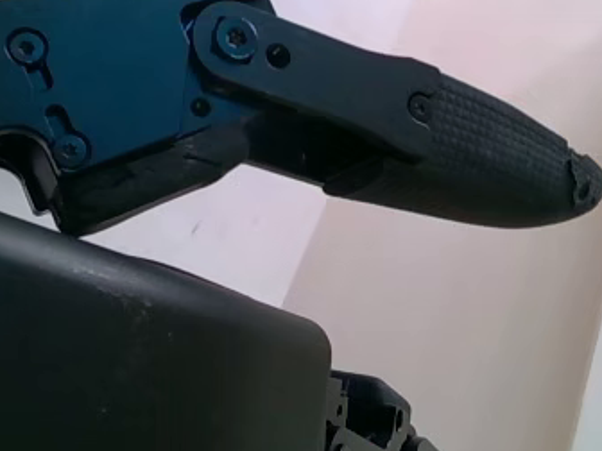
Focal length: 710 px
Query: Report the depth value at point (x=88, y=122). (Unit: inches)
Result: Approximately 3.2 inches.
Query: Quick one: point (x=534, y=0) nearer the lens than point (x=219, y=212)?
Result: no
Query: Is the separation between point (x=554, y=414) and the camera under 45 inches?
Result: yes
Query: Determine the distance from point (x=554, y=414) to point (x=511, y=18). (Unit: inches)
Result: Looks like 21.0 inches.
